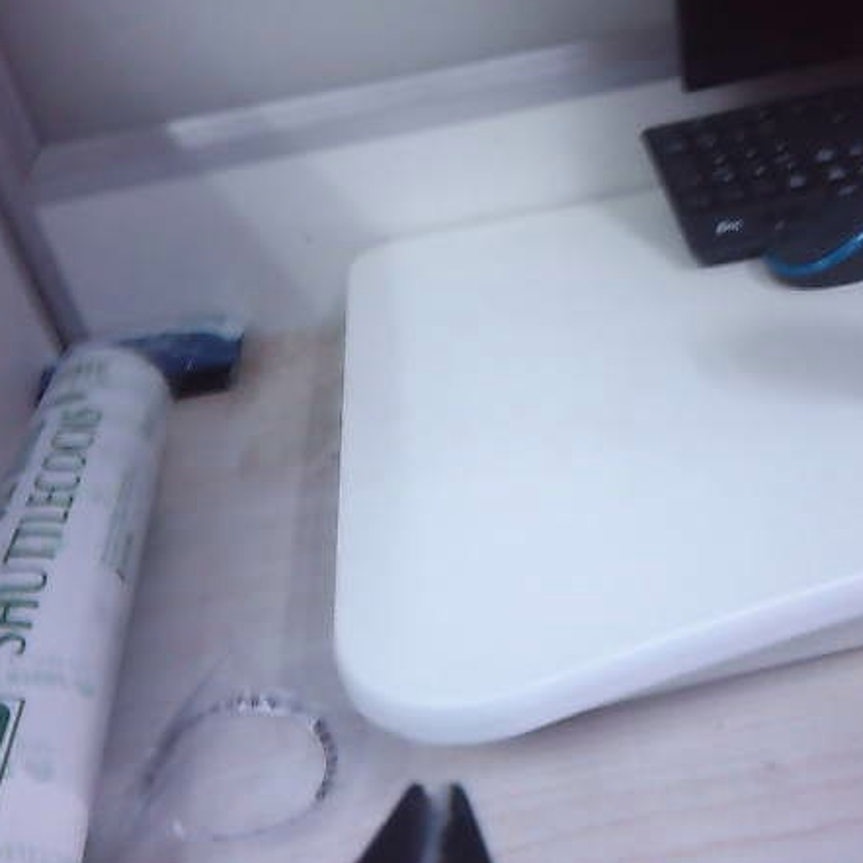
the shuttlecock tube near (22, 629) L-R distance from jaws (cm; count right as positive) ... -16.9
fingers to the shuttlecock tube near (22, 629) forward along the gripper's pointing direction (cm) ... 17.8
